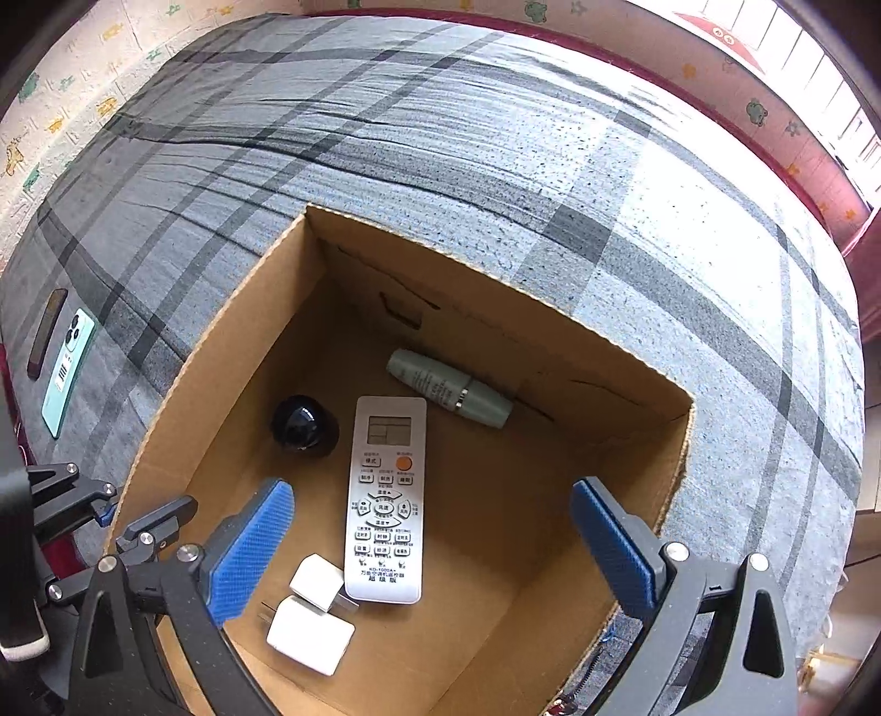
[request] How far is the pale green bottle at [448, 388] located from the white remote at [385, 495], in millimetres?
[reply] around 78 millimetres
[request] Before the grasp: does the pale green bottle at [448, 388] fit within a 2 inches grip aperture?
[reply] yes
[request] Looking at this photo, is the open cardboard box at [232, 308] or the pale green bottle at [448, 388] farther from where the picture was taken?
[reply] the pale green bottle
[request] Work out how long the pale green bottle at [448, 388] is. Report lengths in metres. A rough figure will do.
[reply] around 0.09 metres
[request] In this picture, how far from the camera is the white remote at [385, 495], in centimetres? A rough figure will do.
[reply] around 20 centimetres
